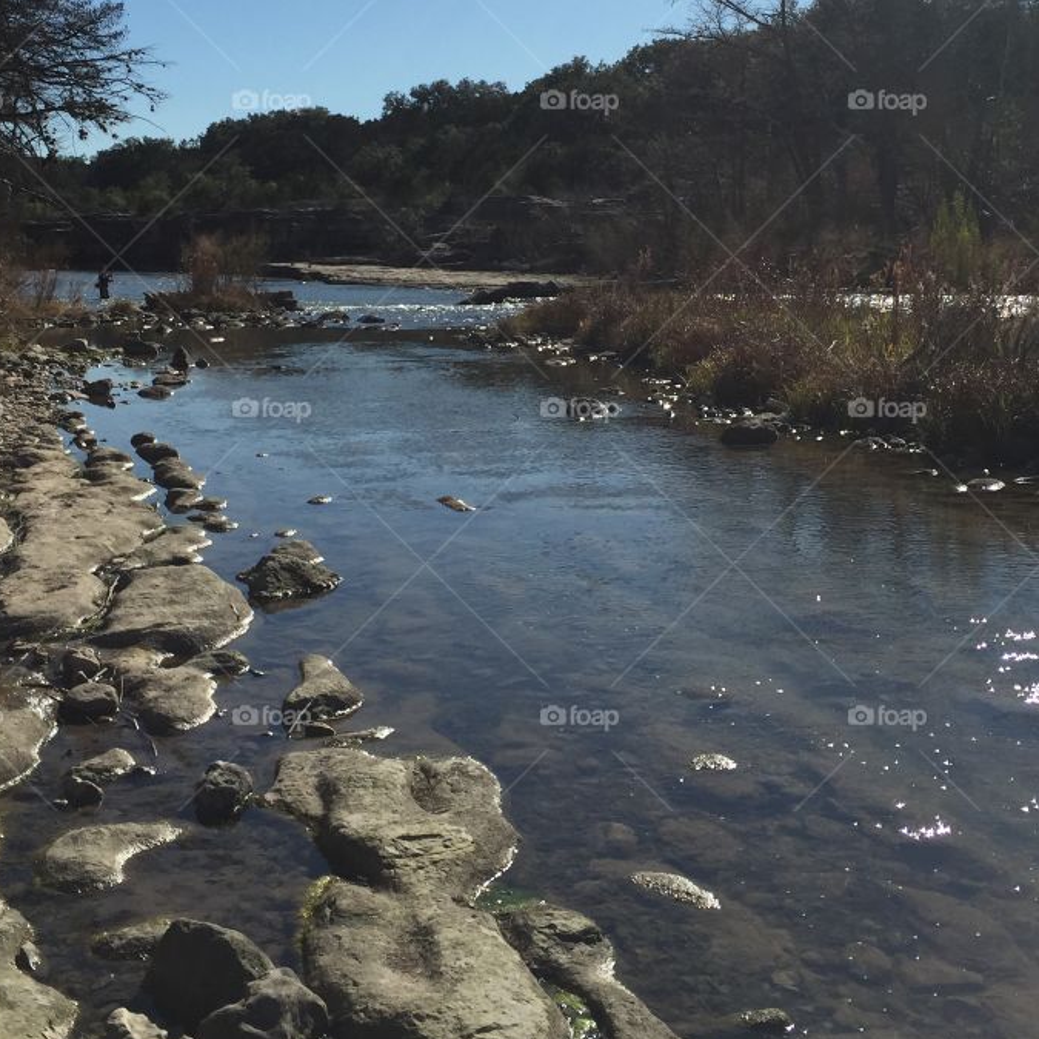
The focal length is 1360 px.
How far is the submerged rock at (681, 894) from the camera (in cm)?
364.3
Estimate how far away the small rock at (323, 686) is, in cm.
496.5
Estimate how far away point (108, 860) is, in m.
3.676
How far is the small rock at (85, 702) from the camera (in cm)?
480.5
